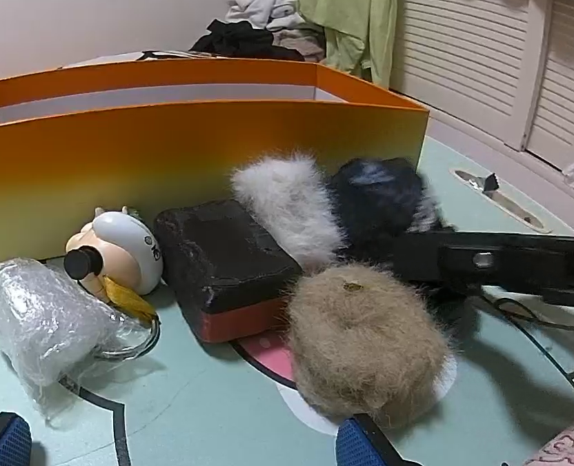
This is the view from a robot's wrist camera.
From the lens, pixel 152,343 is about 5.6 inches away.
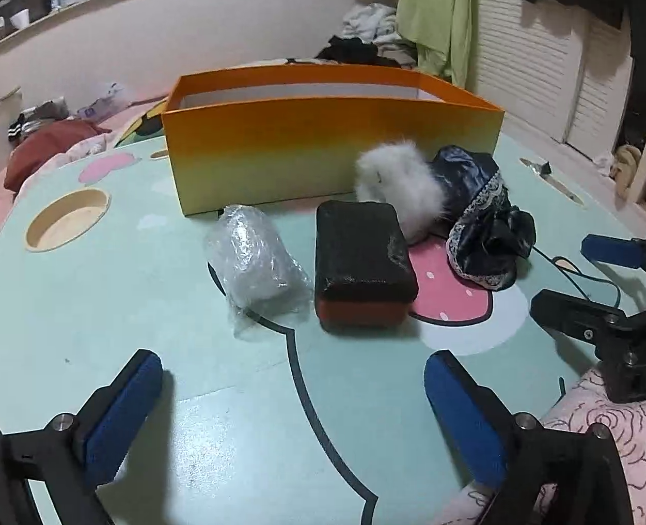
From the lens, pixel 64,216 is about 7.5 inches away.
